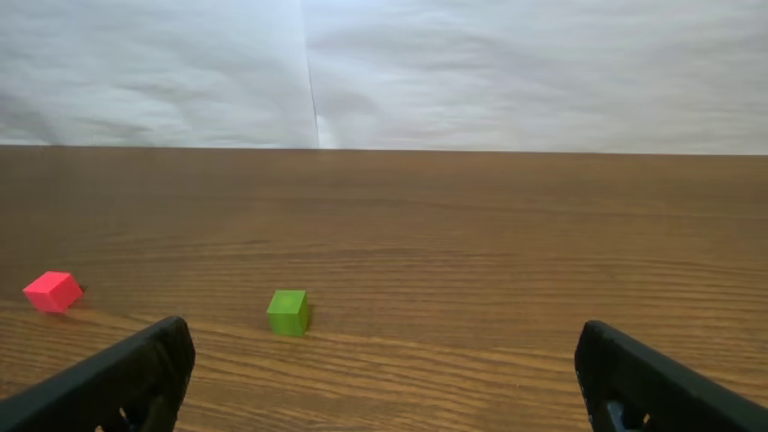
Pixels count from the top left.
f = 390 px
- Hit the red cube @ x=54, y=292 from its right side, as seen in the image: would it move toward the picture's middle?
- no
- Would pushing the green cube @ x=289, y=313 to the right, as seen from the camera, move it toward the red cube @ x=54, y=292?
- no
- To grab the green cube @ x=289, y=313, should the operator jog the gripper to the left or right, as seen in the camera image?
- left
